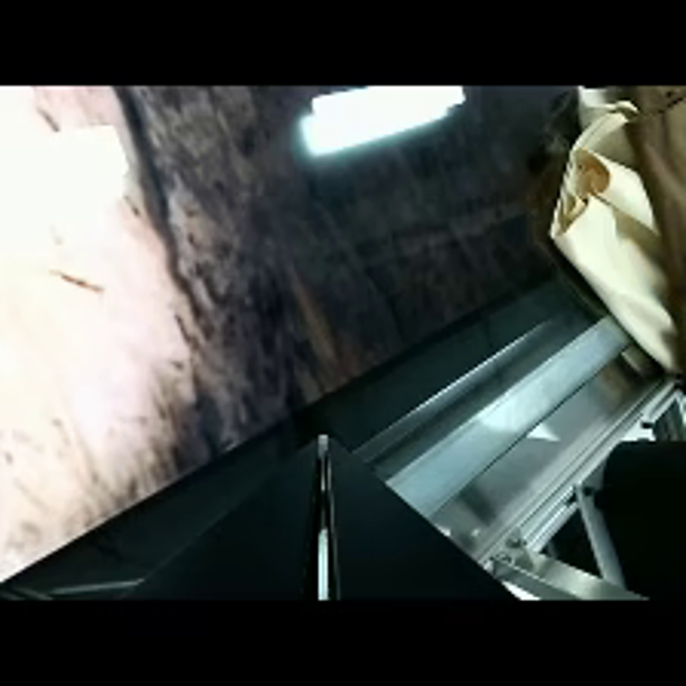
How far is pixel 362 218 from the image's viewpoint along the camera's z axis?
50.4cm

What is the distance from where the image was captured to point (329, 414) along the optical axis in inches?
18.40

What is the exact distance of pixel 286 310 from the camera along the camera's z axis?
17.72 inches

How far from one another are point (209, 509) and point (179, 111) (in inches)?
8.79

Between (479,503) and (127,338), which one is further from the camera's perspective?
(479,503)

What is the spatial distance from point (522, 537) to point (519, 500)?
3.7cm

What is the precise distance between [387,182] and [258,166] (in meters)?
0.116

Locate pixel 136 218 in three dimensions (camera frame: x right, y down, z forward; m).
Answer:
(-0.097, -0.072, 0.389)

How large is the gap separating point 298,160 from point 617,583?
44.6 cm

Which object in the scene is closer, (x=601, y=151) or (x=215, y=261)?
(x=215, y=261)

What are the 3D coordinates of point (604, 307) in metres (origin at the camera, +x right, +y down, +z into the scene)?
(0.274, -0.045, 0.706)

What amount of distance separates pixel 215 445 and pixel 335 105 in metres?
0.247

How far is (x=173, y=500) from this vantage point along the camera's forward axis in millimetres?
388

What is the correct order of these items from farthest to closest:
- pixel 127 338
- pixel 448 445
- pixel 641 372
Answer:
pixel 641 372 > pixel 448 445 > pixel 127 338

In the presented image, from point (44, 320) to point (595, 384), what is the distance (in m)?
0.515

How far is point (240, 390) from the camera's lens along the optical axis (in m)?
0.421

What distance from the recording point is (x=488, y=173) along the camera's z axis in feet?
2.007

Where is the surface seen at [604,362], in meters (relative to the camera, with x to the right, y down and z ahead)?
(0.270, 0.008, 0.695)

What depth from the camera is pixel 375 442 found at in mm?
503

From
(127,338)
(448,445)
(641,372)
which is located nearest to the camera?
(127,338)

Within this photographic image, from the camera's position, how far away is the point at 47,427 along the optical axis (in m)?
0.348

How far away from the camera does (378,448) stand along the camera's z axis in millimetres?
501

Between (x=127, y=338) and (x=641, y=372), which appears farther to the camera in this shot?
(x=641, y=372)
